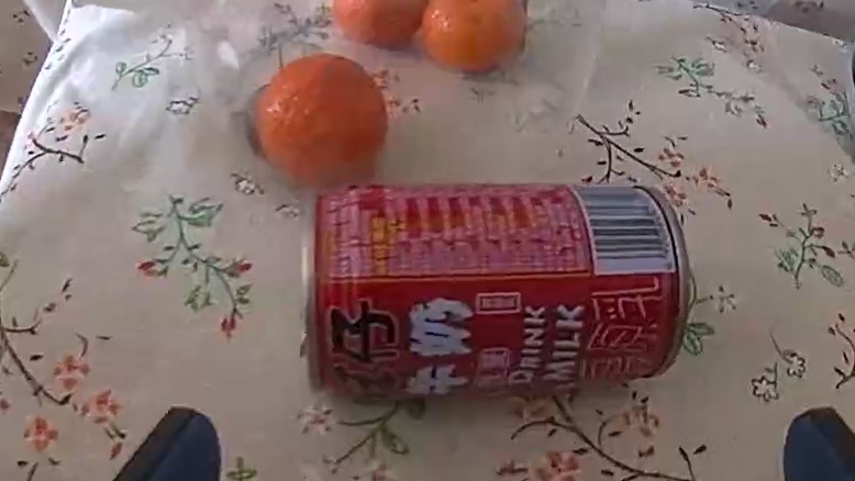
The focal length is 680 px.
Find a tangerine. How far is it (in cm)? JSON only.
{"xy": [318, 116], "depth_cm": 19.4}
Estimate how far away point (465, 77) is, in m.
0.26
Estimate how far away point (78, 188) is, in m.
0.19
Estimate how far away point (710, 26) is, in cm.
30.5
